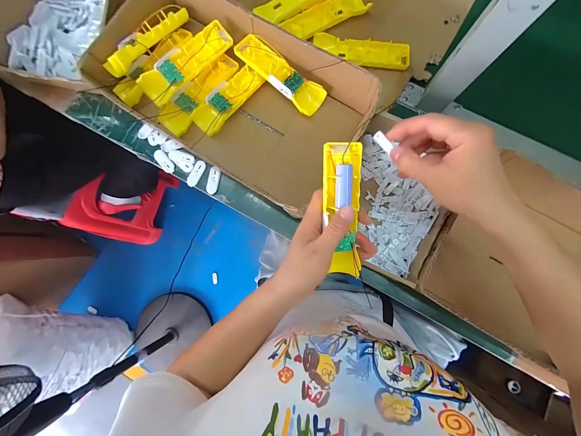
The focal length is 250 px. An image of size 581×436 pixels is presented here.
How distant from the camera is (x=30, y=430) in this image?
52.0cm

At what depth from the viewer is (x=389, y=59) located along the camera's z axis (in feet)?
1.37

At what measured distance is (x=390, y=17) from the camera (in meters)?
0.45

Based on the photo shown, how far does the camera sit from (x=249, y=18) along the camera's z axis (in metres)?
0.38

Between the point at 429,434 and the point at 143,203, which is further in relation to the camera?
the point at 143,203

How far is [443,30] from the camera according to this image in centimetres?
43.5

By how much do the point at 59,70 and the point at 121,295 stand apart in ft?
3.73

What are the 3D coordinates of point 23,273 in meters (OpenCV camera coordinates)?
(-1.092, 0.227, 1.008)

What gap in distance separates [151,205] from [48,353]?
2.031ft

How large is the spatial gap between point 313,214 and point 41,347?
3.757 feet

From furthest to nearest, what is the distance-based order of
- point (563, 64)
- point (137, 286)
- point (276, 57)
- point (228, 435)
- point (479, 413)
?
1. point (137, 286)
2. point (563, 64)
3. point (276, 57)
4. point (479, 413)
5. point (228, 435)

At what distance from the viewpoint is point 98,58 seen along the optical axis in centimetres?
38.8

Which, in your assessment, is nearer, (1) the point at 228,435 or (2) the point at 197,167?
(1) the point at 228,435

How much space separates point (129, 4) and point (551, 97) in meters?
0.83

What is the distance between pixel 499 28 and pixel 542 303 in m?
0.29

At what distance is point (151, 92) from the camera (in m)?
0.41

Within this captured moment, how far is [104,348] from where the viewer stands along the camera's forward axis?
1016 mm

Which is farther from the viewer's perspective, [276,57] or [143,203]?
[143,203]

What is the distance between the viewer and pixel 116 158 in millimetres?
759

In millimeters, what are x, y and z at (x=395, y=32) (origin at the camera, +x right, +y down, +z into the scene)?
(192, -339, 449)

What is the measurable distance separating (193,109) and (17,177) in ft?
1.72

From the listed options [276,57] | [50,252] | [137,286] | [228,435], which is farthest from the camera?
[137,286]

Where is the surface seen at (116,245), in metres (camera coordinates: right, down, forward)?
(-0.843, 0.134, 1.192)
